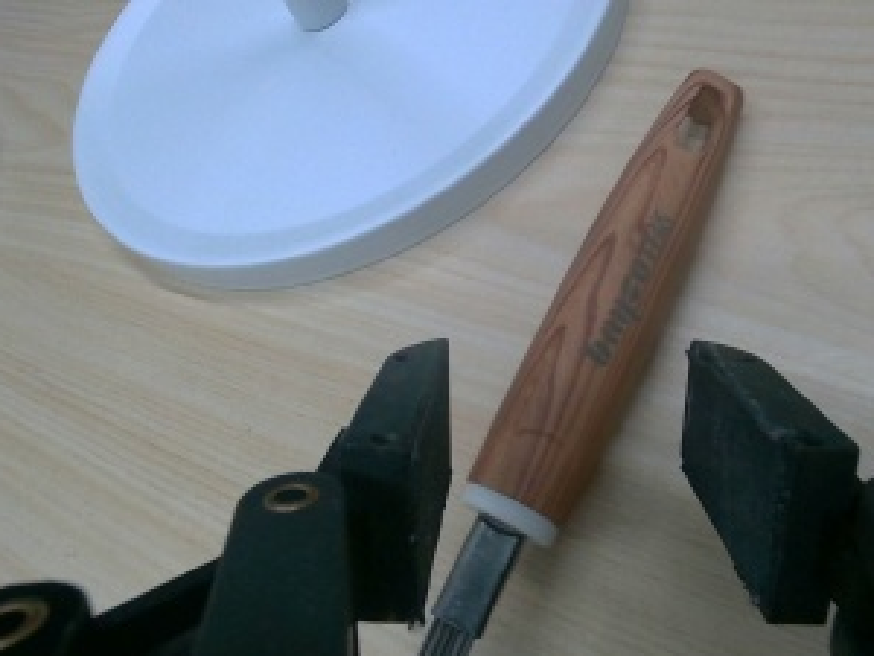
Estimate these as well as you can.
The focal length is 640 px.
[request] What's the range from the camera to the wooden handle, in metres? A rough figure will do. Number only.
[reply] 0.13
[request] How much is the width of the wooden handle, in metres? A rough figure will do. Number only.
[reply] 0.02
